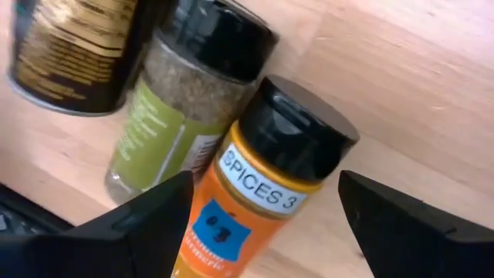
how much to move the arm left or right and up or down so it lines up with the black lid @ x=217, y=35
left: 2.0 centimetres; up: 5.9 centimetres
Which way must you shift to be aligned with the orange label: left or right?
left
Camera distance of the orange label?
10.9 centimetres
